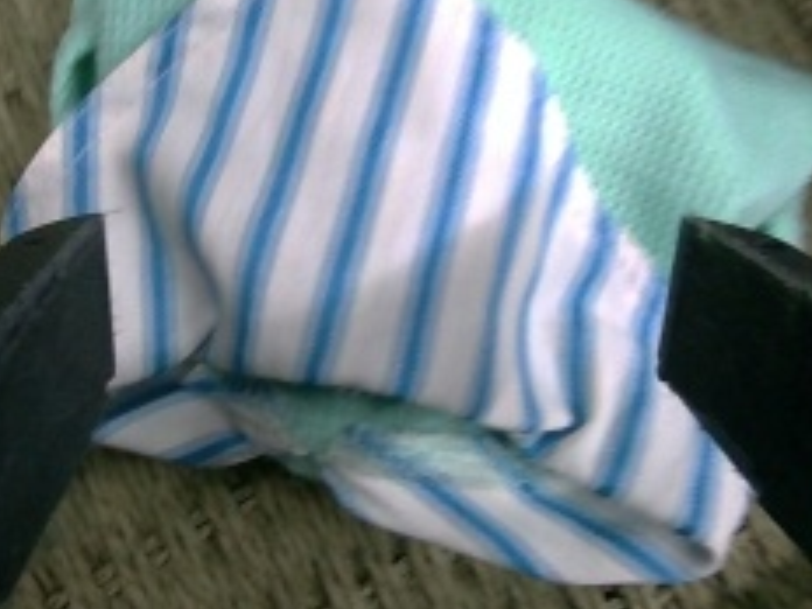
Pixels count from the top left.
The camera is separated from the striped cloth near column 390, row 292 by 14 centimeters.
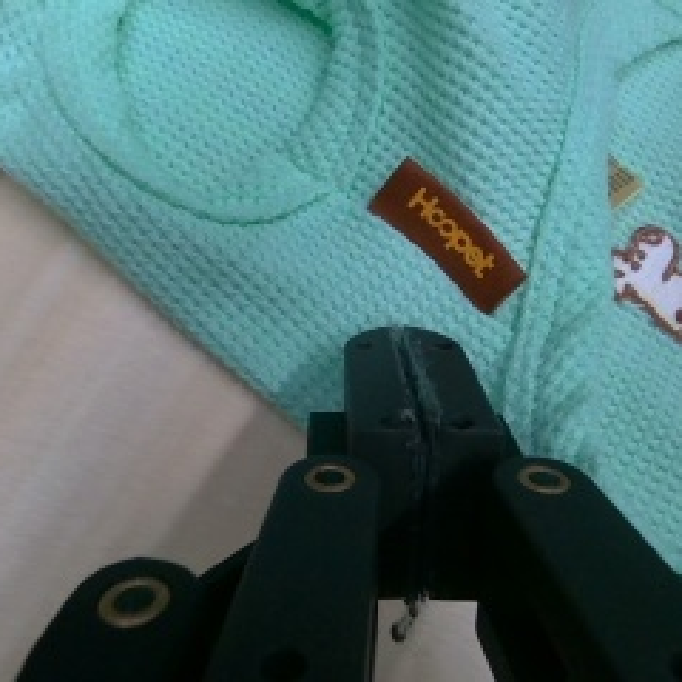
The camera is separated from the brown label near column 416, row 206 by 12 centimeters.
